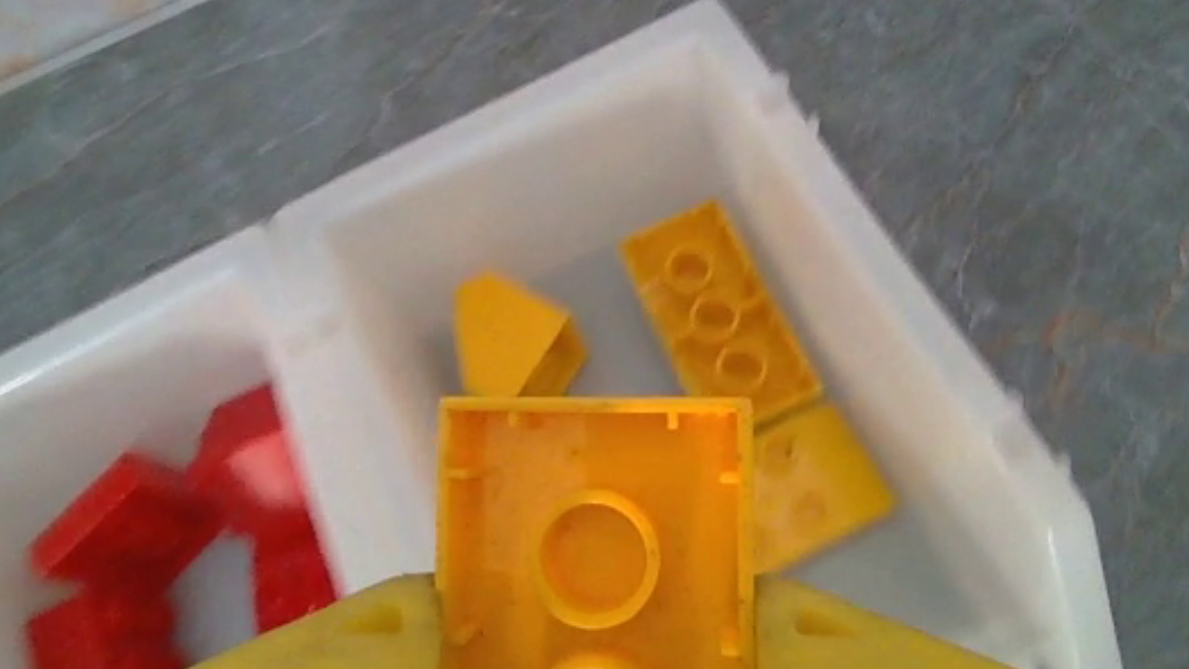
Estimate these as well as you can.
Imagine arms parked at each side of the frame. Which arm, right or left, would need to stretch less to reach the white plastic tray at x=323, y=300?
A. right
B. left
B
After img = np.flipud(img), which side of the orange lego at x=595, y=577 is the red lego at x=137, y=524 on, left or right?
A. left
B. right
A
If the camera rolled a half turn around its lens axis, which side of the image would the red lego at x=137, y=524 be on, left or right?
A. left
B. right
B
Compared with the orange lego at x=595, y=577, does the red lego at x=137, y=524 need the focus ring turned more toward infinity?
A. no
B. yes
B
